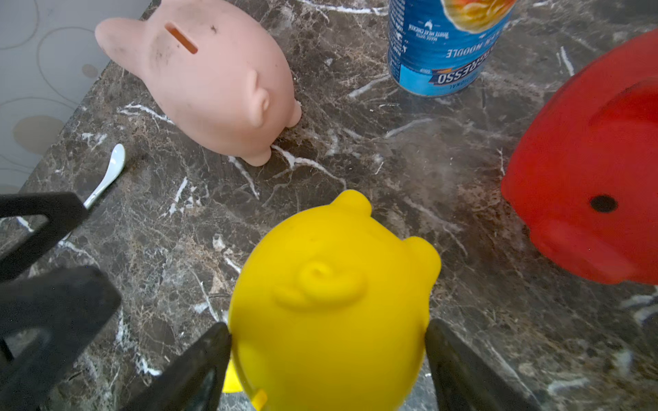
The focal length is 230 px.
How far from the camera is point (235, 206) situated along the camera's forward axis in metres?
0.23

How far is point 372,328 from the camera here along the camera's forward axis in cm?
8.3

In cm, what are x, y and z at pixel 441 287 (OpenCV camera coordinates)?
(8.5, 5.8, 17.3)

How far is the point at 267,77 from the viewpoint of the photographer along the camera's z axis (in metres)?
0.16

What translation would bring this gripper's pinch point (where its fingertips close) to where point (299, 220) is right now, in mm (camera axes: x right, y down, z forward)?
(-13, -44, 10)

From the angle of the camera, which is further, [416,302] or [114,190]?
[114,190]

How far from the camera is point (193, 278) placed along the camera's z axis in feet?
0.72

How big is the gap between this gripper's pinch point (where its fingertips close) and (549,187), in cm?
12.4

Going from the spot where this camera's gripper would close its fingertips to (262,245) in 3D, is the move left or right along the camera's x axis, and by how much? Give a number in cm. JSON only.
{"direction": "left", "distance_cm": 3.0}

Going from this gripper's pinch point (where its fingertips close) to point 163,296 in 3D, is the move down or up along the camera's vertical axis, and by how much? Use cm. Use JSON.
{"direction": "down", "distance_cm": 3.3}

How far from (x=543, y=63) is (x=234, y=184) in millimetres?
288

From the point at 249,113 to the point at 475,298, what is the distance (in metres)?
0.20

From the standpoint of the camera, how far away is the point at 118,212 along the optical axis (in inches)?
10.16

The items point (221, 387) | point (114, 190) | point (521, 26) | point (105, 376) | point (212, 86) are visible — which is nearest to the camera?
point (221, 387)

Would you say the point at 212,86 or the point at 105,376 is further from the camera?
the point at 105,376

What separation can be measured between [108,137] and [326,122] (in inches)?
10.99

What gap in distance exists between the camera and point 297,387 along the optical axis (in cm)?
7.9

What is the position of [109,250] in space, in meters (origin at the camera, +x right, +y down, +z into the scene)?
(-0.238, 0.047, 0.250)

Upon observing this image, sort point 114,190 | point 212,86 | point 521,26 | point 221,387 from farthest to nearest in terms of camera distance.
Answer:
point 114,190, point 521,26, point 212,86, point 221,387

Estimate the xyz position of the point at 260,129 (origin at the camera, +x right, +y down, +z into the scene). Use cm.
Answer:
(-5.0, -5.2, 17.3)

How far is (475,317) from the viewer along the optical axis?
0.539 ft

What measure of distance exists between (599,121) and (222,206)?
25.8 cm

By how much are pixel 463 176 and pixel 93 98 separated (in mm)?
455

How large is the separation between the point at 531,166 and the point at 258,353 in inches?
6.13

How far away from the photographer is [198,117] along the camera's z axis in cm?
15.4

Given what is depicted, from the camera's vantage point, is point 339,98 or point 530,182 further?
point 339,98

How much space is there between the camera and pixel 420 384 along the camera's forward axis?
164 millimetres
